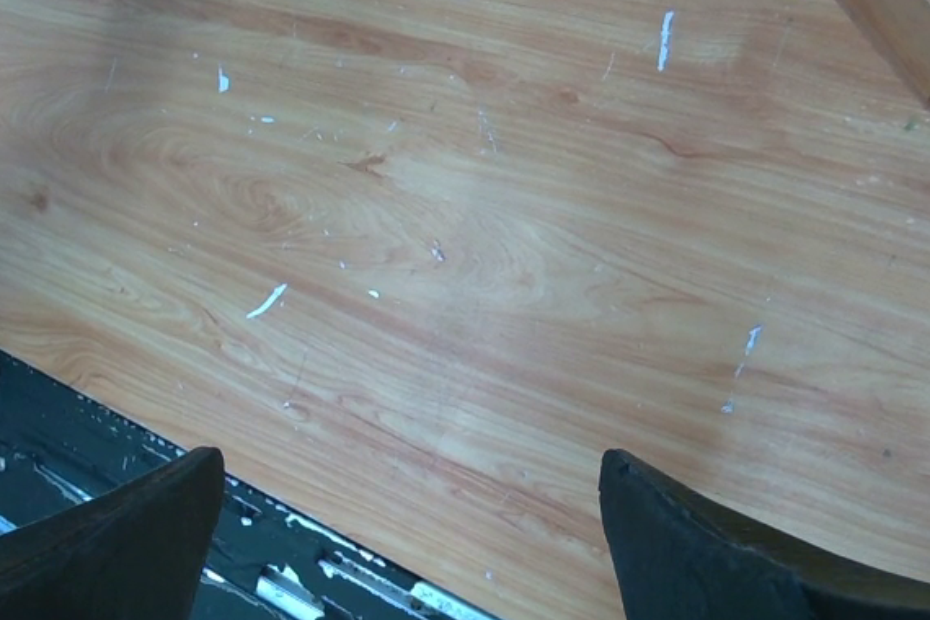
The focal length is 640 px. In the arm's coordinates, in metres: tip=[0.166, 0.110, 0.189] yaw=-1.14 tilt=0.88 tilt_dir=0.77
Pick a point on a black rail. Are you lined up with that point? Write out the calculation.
Black rail: at (327, 599)
Going straight down, the gripper lands at: (555, 405)
Error right in the picture ≈ -0.135 m
Error up in the picture ≈ -0.121 m
Picture right, in the arm's axes = (cos(yaw), sin(yaw)) = (cos(-1.14), sin(-1.14)) = (0.418, -0.909)
Picture up, in the arm's axes = (-sin(yaw), cos(yaw)) = (0.909, 0.418)
Move = error right × picture right + error up × picture up = -0.135 × (0.418, -0.909) + (-0.121) × (0.909, 0.418) = (-0.166, 0.072) m
Goal = tip + move = (0.166, 0.110) + (-0.166, 0.072) = (0.000, 0.182) m
Length of the move = √((-0.166)² + 0.072²) = 0.181 m
Lined up (within 0.02 m)? 0.181 ≥ 0.02, so no
